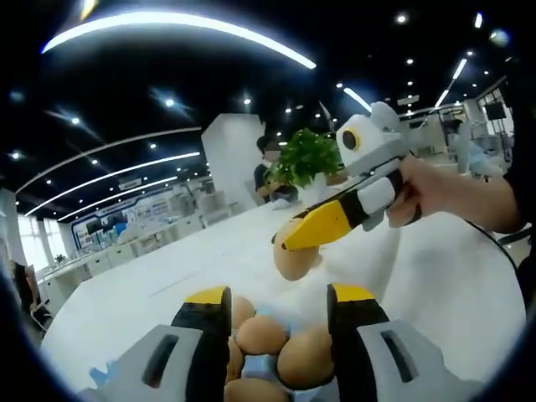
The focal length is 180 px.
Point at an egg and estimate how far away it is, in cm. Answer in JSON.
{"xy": [261, 335], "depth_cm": 10.6}
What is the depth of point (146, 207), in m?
4.18
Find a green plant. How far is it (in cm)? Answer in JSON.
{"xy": [310, 154], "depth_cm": 70.8}
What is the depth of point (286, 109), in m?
4.03
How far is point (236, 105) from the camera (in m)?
3.40
